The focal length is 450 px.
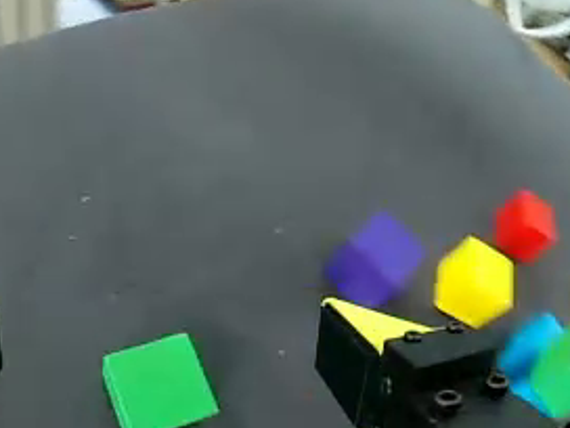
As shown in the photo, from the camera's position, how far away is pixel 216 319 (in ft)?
0.60

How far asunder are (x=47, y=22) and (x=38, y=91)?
416 mm

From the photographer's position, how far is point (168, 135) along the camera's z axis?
0.741ft

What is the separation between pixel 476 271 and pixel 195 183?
0.494 feet

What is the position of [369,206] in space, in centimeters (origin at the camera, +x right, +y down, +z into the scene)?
(4.9, -0.3, 25.0)

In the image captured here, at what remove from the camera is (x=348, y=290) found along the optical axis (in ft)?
0.68

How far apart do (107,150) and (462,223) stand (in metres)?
0.22

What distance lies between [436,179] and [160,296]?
197 millimetres

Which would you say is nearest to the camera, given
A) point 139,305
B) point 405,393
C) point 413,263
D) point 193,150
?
point 405,393

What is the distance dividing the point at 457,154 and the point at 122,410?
0.28 m

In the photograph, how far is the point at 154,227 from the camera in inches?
7.61

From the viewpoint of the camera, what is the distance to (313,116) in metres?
0.28

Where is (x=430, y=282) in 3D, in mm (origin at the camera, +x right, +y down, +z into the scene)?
(82, 39, 236)

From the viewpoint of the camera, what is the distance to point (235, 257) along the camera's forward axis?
202 mm

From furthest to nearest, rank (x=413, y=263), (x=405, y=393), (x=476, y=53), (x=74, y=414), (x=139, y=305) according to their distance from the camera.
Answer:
(x=476, y=53)
(x=413, y=263)
(x=139, y=305)
(x=74, y=414)
(x=405, y=393)

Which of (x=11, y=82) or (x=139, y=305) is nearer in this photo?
(x=139, y=305)

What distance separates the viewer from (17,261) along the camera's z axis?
0.521 ft

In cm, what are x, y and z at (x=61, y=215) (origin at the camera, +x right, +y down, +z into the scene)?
(-9.7, 0.2, 17.8)

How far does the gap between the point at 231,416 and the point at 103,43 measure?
0.747 ft

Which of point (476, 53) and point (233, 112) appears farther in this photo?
point (476, 53)

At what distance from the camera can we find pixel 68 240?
0.568 feet

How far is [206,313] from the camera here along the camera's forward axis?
0.18 metres

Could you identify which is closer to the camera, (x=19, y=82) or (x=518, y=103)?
(x=19, y=82)
